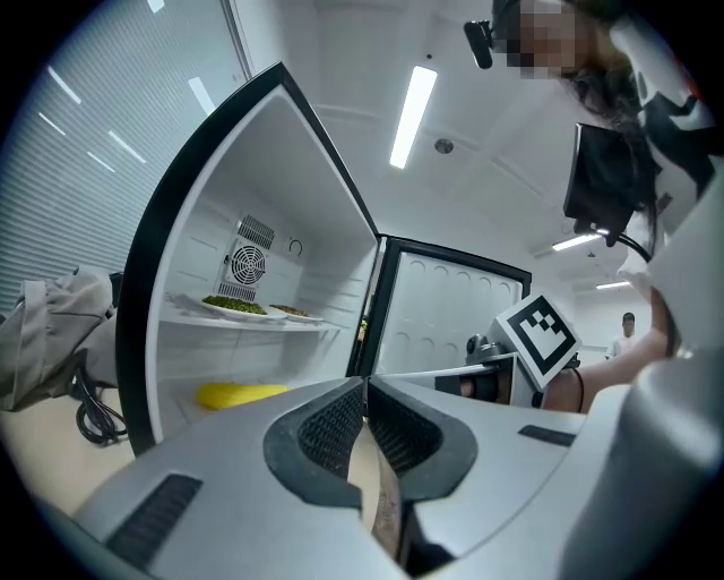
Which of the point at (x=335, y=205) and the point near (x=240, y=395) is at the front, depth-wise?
the point near (x=240, y=395)
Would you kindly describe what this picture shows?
A wide-angle view past a gripper's jaws shows an open small fridge with food inside, in a bright white room with a person close by on the right.
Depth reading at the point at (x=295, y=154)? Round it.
19 centimetres
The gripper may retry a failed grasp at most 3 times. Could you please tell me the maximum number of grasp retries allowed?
3 retries
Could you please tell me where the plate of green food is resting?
The plate of green food is on the shelf inside the fridge.
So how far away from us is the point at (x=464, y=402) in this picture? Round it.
7 centimetres
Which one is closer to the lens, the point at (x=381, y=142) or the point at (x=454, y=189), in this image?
the point at (x=381, y=142)
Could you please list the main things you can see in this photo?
Open mini fridge, plates of food, yellow item, gripper, black-and-white marker, people, ceiling lights
